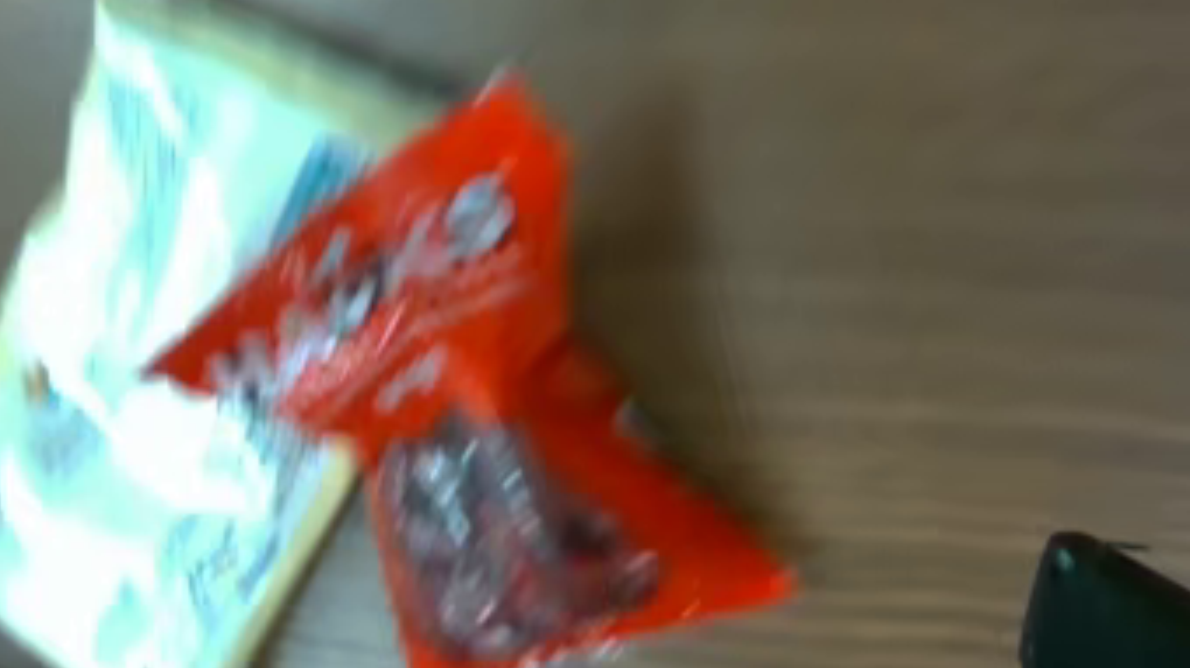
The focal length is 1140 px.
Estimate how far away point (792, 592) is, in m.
0.297
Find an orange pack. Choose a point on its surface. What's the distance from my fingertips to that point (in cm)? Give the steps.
Where the fingertips would meet: at (476, 585), depth ≈ 9.5 cm
Orange pack: at (393, 330), depth ≈ 26.4 cm
Ahead = object depth − fingertip depth = 26.4 − 9.5 = 16.9 cm
Right of the fingertips ≈ -2.0 cm
Down from the fingertips ≈ 0.3 cm
Total distance = √(ahead² + right² + down²) = √(16.9² + (-2.0)² + 0.3²) = 17.0 cm
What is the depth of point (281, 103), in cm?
30.8
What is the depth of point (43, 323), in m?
0.335
